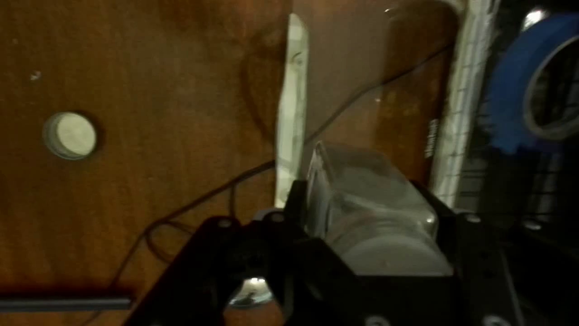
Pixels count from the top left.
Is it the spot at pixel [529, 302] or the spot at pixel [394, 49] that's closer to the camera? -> spot at pixel [529, 302]
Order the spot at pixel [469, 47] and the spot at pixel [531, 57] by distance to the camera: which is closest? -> spot at pixel [531, 57]
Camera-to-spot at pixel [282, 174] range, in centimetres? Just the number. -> 30.7
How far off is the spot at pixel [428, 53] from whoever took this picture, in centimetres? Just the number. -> 33.5
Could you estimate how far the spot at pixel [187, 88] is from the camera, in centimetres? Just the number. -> 31.5
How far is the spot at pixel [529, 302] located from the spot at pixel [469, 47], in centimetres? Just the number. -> 25.3
